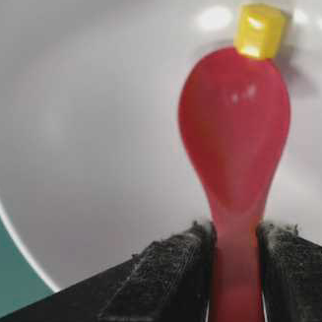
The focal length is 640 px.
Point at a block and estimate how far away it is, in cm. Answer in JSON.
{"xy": [259, 32], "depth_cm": 20.3}
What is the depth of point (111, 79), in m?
0.230
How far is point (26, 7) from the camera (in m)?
0.197
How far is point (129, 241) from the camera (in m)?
0.229
